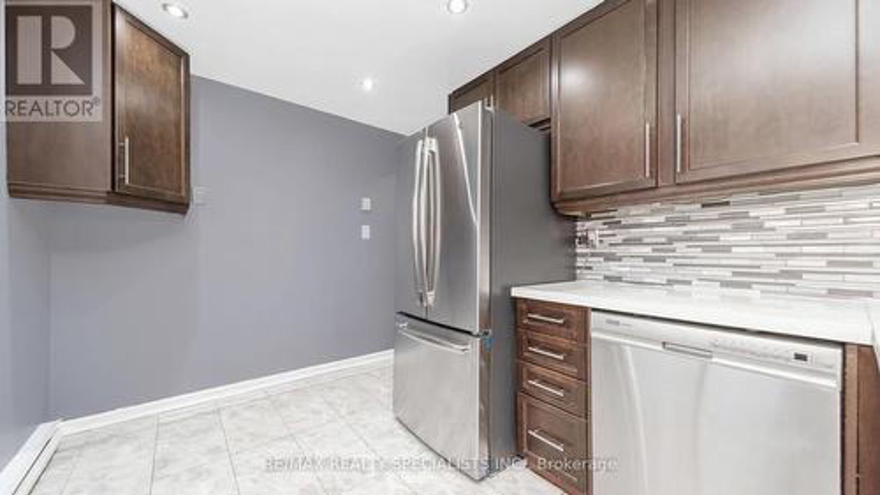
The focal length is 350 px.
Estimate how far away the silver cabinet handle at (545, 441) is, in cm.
161.3
